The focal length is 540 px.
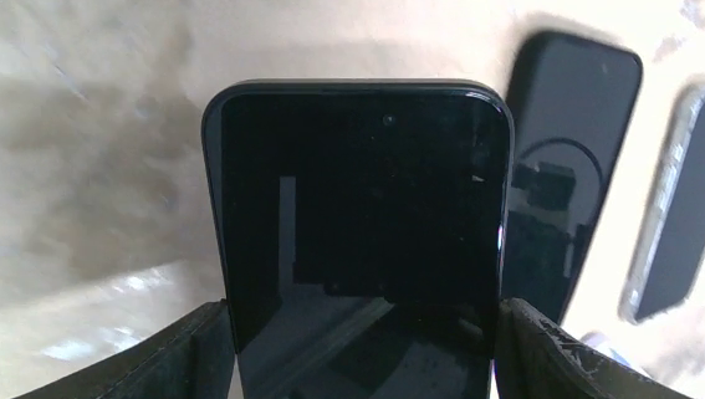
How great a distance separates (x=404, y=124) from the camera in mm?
119

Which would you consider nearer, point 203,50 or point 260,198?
point 260,198

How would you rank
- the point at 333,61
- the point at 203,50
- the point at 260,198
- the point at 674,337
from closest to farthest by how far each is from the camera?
the point at 260,198 → the point at 203,50 → the point at 333,61 → the point at 674,337

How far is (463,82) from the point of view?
0.117 m

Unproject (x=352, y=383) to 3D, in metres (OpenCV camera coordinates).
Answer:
(0.000, 0.051, 0.146)

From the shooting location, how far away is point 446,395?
0.147 metres

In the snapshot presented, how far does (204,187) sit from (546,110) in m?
0.138

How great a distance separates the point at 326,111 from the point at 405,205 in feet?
0.094

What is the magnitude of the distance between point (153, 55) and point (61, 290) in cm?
7.0

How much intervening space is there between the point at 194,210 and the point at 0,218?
4.8 cm

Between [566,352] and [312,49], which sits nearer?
[566,352]

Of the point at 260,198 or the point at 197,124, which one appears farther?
the point at 197,124

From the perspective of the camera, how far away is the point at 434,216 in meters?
0.127

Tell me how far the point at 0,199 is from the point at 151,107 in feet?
0.140

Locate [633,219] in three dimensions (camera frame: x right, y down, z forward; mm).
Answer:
(163, 11, 296)

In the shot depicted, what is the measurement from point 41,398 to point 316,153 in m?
0.069

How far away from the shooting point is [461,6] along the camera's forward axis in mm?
189

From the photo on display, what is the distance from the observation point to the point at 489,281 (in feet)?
0.436

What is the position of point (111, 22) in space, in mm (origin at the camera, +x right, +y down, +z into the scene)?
(-59, -44, 138)

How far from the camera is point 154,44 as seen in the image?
14.5 centimetres

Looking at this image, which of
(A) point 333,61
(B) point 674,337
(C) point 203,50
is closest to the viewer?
(C) point 203,50

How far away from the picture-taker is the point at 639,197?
0.291 meters

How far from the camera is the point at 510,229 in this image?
22.7 cm
